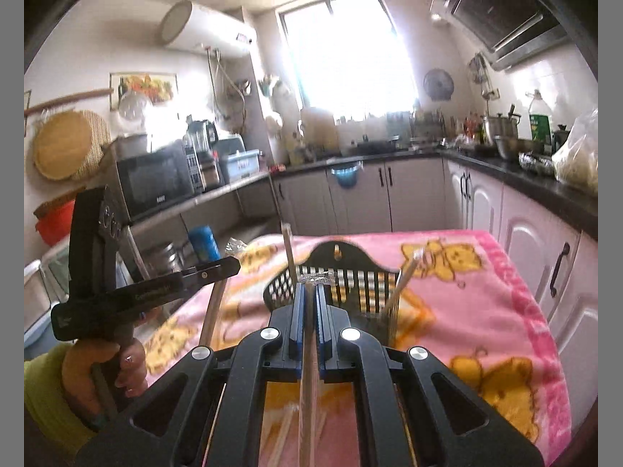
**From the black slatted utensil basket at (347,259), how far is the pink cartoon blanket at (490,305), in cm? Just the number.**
28.0

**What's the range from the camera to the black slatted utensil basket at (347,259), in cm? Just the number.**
29.1

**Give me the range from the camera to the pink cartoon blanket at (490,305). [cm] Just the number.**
27.0

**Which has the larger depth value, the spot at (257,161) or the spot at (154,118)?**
spot at (257,161)

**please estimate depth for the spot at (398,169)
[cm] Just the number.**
132.7

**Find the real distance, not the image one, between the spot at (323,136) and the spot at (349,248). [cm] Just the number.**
185.4

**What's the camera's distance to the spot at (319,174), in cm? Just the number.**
152.3

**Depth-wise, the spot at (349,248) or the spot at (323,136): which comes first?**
spot at (349,248)

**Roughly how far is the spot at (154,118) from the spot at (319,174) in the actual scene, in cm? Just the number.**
123.9

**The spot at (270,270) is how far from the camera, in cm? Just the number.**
59.5

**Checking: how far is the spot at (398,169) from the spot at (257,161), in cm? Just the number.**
102.3

